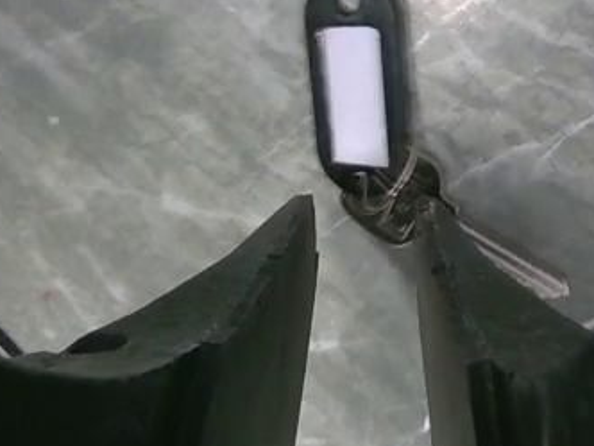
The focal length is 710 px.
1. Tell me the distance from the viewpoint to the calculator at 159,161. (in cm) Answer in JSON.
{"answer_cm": null}
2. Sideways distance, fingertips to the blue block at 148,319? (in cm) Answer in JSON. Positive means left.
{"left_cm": null}
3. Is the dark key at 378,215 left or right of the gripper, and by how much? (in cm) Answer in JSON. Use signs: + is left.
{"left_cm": -0.3}
